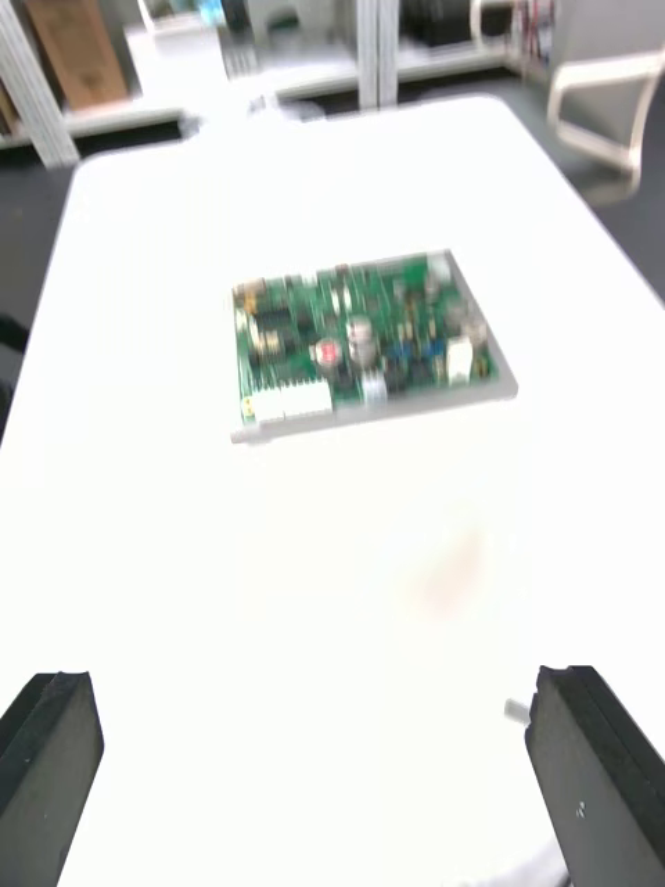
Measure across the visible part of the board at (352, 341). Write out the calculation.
Real size ≈ 18.5 cm
Edges: (237, 361), (486, 320)
Size in the image = √((486 - 237)² + (361 - 320)²) = 252 px
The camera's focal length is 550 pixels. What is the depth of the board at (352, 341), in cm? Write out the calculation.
Depth = focal length · real size / size in the image = 550 · 18.5 / 252 = 40.4 cm
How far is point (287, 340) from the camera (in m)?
0.399
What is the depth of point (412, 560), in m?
0.454
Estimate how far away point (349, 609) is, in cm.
43.4
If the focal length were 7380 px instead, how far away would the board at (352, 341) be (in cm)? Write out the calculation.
Depth = focal length · real size / size in the image = 7380 · 18.5 / 252 = 541.8 cm
